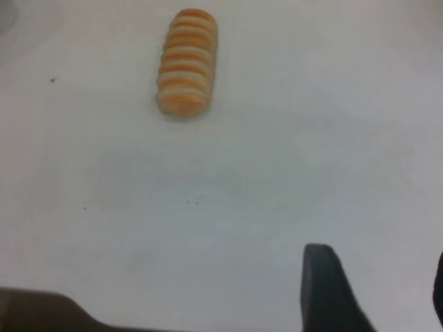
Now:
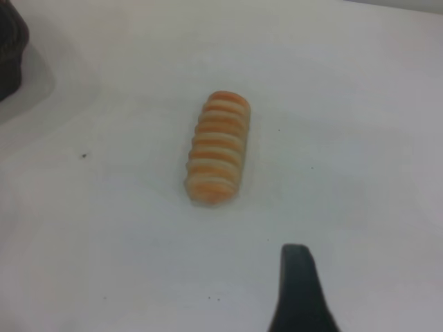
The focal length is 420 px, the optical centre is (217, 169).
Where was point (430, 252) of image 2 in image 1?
[395, 150]
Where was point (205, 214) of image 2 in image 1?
[178, 128]
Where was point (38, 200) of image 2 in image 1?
[9, 122]
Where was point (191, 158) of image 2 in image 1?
[161, 73]
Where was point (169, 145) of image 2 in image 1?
[138, 66]
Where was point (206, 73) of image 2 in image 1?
out of view
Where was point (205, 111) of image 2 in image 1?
[172, 28]
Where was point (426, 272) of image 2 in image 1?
[391, 167]
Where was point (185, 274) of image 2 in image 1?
[162, 183]
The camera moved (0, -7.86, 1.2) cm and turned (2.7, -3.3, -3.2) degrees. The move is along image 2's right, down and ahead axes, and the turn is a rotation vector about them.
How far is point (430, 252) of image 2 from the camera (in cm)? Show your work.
Match in image 1: (395, 150)
Lens distortion: small
Corrected for the turn = (395, 150) rotated by (-2.7, 3.3, 3.2) degrees = (424, 180)
Parallax in y = 180 - 252 = -72 px
Pixels from centre = 180 - 169 = 11 px
Depth = (focal length * move down - pixels from centre * move ahead) / parallax = (420 * (-7.86) - 11 * 1.2) / (-72) = (-3301.2 - 13.2) / (-72) = -3314.4 / (-72) = 46.0 cm
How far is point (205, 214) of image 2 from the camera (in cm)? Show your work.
Match in image 1: (178, 128)
Lens distortion: small
Corrected for the turn = (178, 128) rotated by (-2.7, 3.3, 3.2) degrees = (204, 147)
Parallax in y = 147 - 214 = -67 px
Pixels from centre = 147 - 169 = -22 px
Depth = (focal length * move down - pixels from centre * move ahead) / parallax = (420 * (-7.86) - (-22) * 1.2) / (-67) = (-3301.2 - (-26.4)) / (-67) = -3274.8 / (-67) = 48.9 cm
